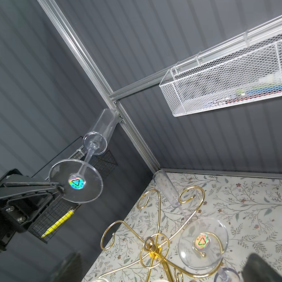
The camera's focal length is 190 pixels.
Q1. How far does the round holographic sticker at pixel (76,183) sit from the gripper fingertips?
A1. Approx. 21 centimeters.

